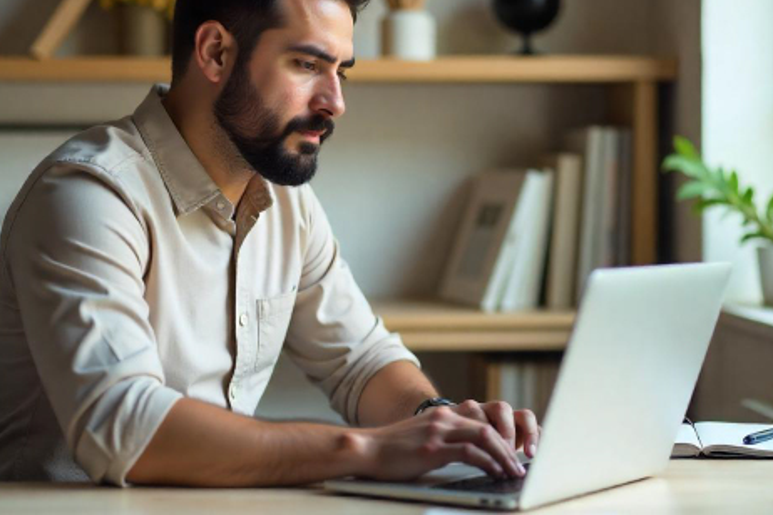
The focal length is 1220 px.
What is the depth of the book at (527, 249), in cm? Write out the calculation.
Edges: (540, 169), (518, 310)
Real span ≈ 32.3 cm
Span in the image = √((540 − 518)² + (310 − 169)²) = 143 px
Distance from the camera = focal length × real span / span in the image = 1220 × 32.3 / 143 = 275.6 cm
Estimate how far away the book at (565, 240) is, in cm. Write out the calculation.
Edges: (564, 151), (562, 310)
Real span ≈ 36.2 cm
Span in the image = √((564 − 562)² + (310 − 151)²) = 159 px
Distance from the camera = focal length × real span / span in the image = 1220 × 36.2 / 159 = 277.8 cm
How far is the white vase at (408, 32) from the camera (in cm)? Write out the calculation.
Edges: (380, 35), (437, 35)
Real span ≈ 12.8 cm
Span in the image = 437 − 380 = 57 px
Distance from the camera = focal length × real span / span in the image = 1220 × 12.8 / 57 = 274.0 cm
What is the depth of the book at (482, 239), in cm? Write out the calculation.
Edges: (503, 170), (458, 305)
Real span ≈ 32.9 cm
Span in the image = √((503 − 458)² + (305 − 170)²) = 142 px
Distance from the camera = focal length × real span / span in the image = 1220 × 32.9 / 142 = 282.7 cm
